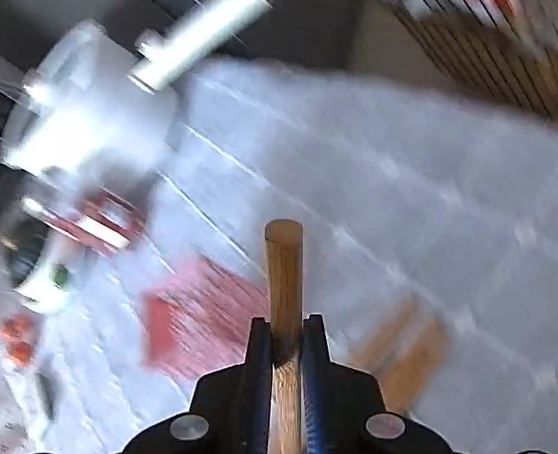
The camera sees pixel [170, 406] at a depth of 45 cm.
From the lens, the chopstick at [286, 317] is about 11 cm away.
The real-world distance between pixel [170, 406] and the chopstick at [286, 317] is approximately 39 cm.
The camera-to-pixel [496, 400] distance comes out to 27 cm.
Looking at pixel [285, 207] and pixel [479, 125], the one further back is pixel [285, 207].
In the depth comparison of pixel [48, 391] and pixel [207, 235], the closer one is pixel [207, 235].
